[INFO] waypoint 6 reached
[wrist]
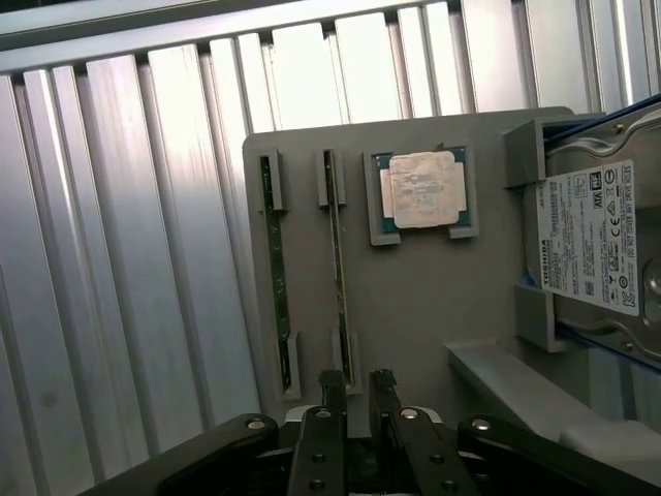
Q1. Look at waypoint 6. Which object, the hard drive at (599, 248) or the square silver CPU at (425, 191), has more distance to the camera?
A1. The square silver CPU

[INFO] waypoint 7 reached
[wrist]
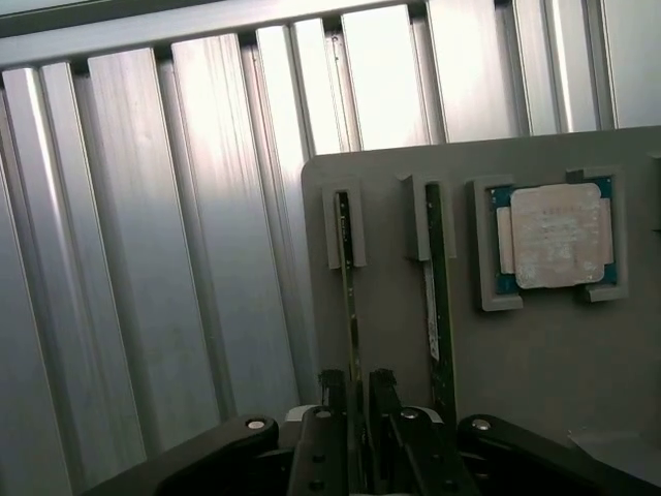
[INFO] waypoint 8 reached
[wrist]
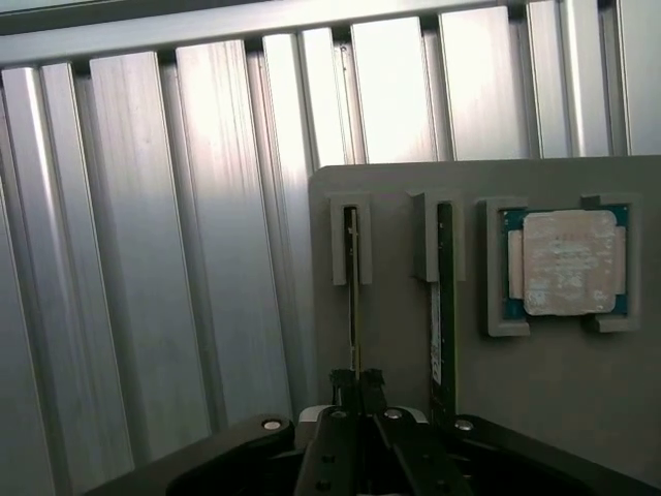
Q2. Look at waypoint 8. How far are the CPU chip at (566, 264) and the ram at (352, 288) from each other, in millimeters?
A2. About 88 mm

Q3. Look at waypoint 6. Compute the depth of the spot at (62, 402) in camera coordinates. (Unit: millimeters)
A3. About 268 mm

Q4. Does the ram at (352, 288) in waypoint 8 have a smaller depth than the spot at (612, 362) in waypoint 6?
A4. Yes

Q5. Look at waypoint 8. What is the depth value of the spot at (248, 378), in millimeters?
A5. About 191 mm

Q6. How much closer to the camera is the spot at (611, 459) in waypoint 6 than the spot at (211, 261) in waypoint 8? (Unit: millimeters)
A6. 67 mm

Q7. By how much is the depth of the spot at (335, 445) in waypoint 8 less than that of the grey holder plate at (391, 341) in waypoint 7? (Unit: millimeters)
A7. 96 mm

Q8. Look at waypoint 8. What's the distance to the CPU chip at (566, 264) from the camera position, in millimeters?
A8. About 164 mm

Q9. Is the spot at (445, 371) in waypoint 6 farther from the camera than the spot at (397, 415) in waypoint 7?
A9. Yes

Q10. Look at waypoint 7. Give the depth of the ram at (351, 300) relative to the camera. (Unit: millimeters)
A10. About 175 mm

